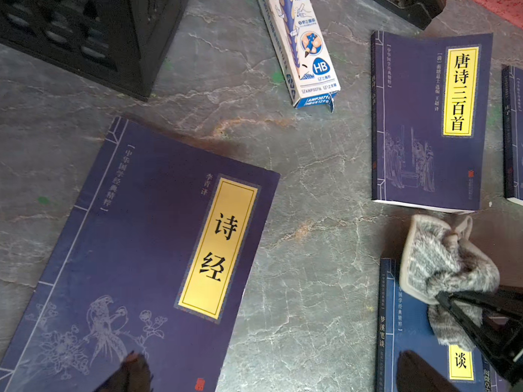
**Please report the left/right offset of the bunched grey cloth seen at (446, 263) from the gripper.**
right: 16.4 cm

**Current distance from fingertips to the Shijing book?**
12.5 cm

**Distance the end effector must still advance to draw even with the bunched grey cloth?**
13.5 cm

